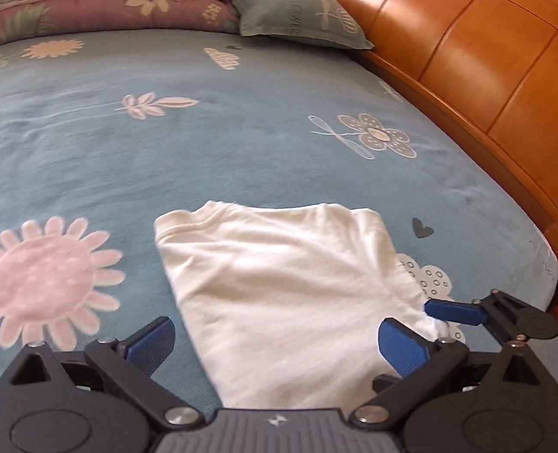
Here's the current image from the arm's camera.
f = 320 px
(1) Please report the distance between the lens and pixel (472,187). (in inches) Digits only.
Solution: 22.5
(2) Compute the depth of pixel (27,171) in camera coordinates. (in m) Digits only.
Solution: 0.279
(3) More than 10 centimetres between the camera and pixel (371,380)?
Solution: Yes
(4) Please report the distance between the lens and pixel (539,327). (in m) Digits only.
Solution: 0.188
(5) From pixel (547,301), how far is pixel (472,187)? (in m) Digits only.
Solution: 0.275
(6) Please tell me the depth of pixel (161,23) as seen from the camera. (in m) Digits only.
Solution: 0.706
